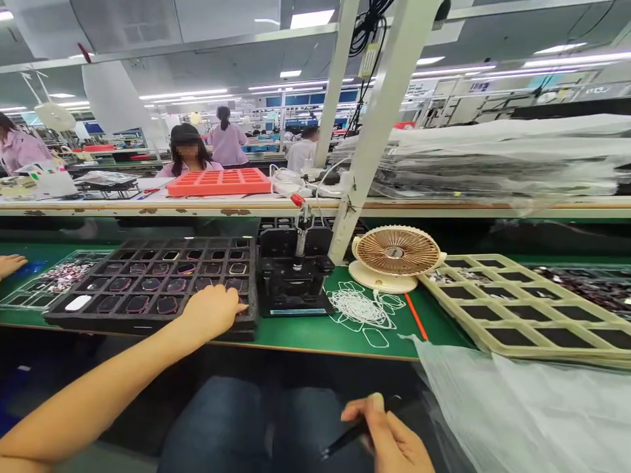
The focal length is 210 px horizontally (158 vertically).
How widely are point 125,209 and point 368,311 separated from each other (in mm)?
730

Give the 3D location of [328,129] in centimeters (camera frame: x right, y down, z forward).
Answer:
(3.8, -49.4, 77.4)

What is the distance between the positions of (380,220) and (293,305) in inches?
23.64

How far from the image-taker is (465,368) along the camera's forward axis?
0.472 metres

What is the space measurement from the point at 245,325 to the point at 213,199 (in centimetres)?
42.8

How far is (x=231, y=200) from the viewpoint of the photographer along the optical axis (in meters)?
0.550

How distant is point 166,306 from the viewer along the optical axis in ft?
1.180

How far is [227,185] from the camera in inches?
22.58

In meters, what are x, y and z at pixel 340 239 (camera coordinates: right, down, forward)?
(0.056, 0.008, 0.611)

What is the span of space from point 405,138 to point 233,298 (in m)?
0.481

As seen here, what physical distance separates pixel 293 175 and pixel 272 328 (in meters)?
0.603

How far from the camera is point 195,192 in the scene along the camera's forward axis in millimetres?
538

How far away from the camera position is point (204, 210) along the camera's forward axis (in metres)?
0.520

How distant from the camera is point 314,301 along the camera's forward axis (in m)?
0.516

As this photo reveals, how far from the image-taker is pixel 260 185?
604mm

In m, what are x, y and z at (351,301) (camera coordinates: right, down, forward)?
(0.074, 0.201, 0.562)

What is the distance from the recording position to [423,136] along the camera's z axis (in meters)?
0.441
